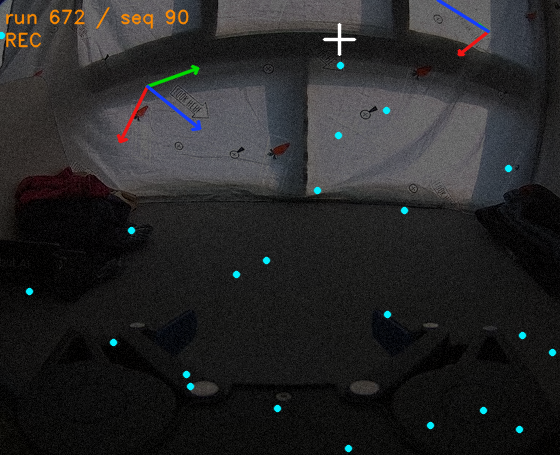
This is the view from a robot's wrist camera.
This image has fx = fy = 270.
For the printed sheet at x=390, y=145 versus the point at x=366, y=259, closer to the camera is the point at x=366, y=259.
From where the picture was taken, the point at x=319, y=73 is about 25.8 inches away.
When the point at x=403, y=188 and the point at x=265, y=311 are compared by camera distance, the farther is the point at x=403, y=188.
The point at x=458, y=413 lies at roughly 1.5 inches from the camera.
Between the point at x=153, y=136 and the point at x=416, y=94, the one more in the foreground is the point at x=416, y=94.
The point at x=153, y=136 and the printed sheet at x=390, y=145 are 29.5 inches apart.
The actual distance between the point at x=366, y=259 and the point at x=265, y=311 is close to 10.4 inches.
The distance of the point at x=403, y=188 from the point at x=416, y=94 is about 12.3 inches.
